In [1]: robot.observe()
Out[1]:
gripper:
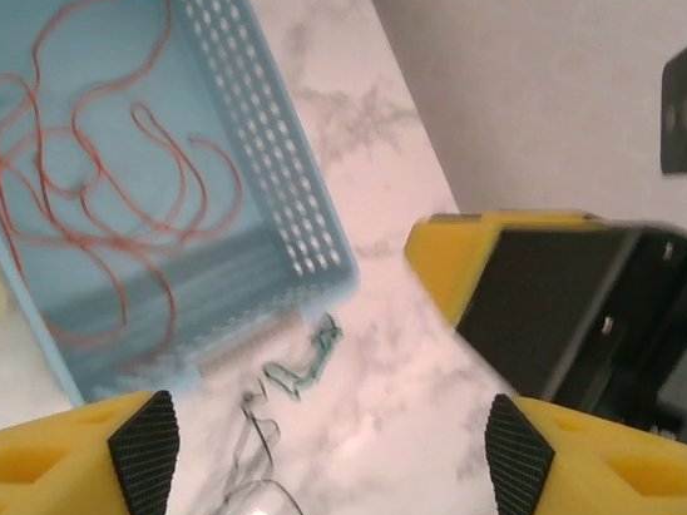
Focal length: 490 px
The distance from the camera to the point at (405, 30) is 63.4 centimeters.
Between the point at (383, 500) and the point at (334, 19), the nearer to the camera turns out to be the point at (383, 500).
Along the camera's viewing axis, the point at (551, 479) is 7.4 centimeters out.
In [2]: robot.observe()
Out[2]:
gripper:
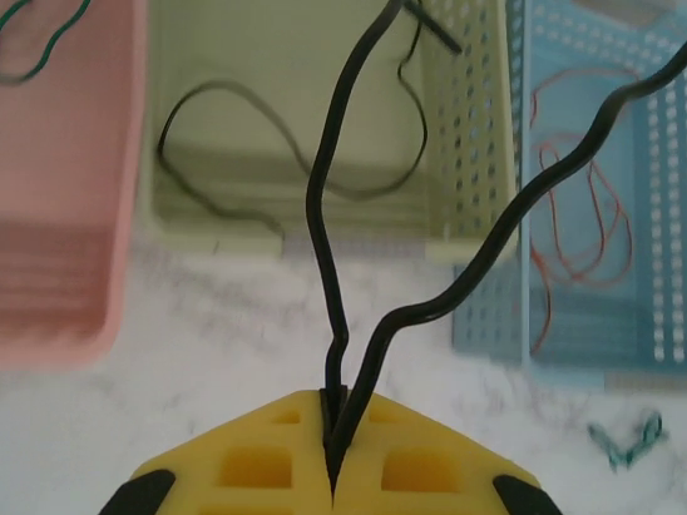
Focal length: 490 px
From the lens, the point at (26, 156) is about 26.4 centimeters away.
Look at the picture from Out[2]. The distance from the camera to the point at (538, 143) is 41.4 centimeters.
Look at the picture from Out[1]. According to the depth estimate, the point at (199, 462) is 34.8 centimeters from the camera.
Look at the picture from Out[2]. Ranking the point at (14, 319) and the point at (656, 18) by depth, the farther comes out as the point at (656, 18).
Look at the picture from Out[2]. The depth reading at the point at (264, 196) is 31.6 centimeters.
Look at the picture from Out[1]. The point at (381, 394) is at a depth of 47.0 centimeters.
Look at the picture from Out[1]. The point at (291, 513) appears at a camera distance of 38.6 centimeters.
